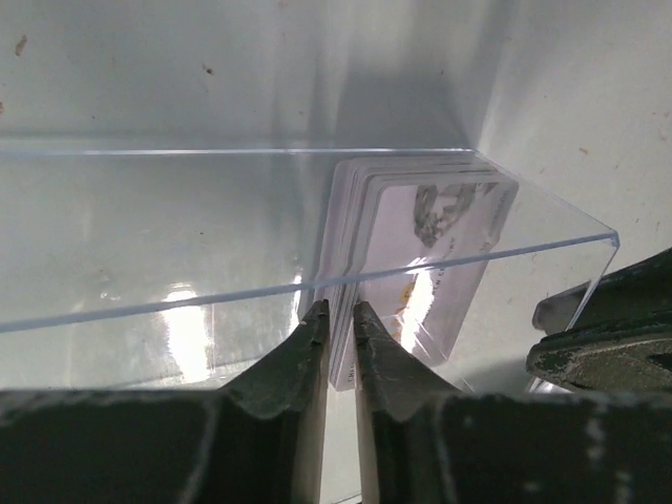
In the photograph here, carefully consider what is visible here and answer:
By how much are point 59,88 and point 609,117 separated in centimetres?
20.0

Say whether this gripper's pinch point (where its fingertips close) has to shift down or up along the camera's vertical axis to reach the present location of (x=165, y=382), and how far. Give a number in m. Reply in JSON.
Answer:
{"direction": "down", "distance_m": 0.029}

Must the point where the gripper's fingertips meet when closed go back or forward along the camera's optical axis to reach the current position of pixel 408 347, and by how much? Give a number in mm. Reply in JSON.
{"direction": "forward", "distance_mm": 23}

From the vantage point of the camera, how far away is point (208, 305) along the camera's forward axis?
0.513ft

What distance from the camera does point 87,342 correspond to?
0.475 feet

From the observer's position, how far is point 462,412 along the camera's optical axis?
3.3 centimetres

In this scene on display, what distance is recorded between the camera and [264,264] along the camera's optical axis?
15.6 cm

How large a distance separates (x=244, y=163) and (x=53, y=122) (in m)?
0.048

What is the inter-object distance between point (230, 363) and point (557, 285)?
0.183 meters

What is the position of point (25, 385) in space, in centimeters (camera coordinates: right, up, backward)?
(-9.8, -4.3, -14.4)

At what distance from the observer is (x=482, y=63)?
0.147m

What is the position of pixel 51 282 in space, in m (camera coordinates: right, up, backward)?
(-0.080, -0.009, -0.129)

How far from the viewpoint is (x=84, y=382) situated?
0.502ft

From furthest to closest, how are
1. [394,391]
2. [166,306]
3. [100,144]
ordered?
[166,306], [100,144], [394,391]

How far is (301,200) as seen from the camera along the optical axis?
0.484ft

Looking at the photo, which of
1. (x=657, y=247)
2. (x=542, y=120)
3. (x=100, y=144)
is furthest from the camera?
(x=657, y=247)

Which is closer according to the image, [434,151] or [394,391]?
[394,391]

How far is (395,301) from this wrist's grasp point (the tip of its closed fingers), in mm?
20

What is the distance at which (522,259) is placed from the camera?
22.2 cm

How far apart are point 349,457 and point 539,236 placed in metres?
0.163

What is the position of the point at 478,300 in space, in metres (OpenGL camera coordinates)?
(0.072, -0.025, -0.225)

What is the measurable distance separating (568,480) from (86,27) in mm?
118

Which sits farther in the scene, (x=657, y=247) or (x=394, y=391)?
(x=657, y=247)

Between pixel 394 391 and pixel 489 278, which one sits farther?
pixel 489 278

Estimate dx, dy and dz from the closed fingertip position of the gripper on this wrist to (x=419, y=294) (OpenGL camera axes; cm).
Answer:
(2.8, 0.4, -0.9)

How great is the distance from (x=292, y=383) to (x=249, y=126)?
0.251 ft

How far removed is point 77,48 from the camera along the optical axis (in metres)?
0.101
